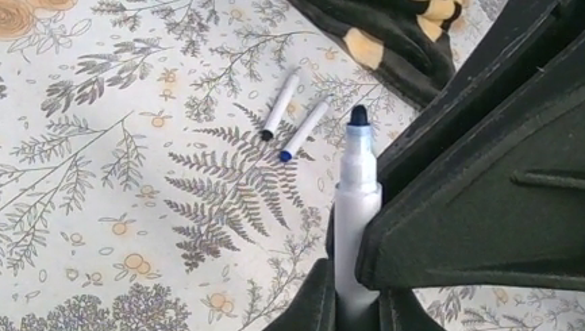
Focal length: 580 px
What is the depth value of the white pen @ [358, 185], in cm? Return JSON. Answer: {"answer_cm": 10.7}
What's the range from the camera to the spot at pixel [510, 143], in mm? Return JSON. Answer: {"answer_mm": 109}
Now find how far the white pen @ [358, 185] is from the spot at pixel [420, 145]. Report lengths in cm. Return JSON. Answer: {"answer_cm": 2.1}
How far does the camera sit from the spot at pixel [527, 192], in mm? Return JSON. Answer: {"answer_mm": 117}
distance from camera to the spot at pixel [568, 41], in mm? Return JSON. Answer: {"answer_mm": 131}
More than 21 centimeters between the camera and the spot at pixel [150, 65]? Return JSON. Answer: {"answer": true}
